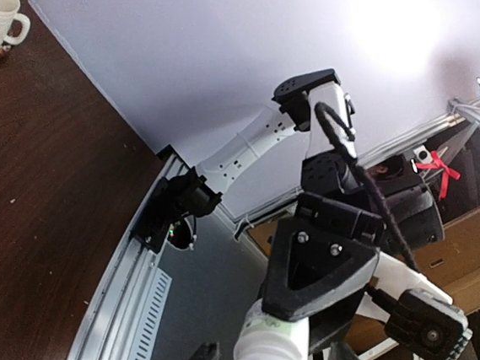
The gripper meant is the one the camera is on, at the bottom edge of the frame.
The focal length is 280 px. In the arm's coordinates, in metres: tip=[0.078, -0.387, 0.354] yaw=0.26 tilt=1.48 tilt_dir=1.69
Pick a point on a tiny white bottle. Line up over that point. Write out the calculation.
Tiny white bottle: pixel (272, 345)
Where the gripper would land: (275, 357)
Error right in the image: about -0.006 m
Error up in the image: about 0.002 m
Image right, in the arm's axes = (cos(yaw), sin(yaw)) = (cos(0.26), sin(0.26)) = (0.966, 0.257)
Image up, in the arm's axes = (-sin(yaw), cos(yaw)) = (-0.257, 0.966)
Move = error right * image right + error up * image up = -0.006 * (0.966, 0.257) + 0.002 * (-0.257, 0.966) = (-0.006, 0.000) m
Goal = tip + move = (0.078, -0.387) + (-0.006, 0.000) = (0.072, -0.387) m
Distance to move = sqrt((-0.006)^2 + 0.000^2) = 0.006 m
Lined up already (within 0.02 m)? 0.006 < 0.02, so yes
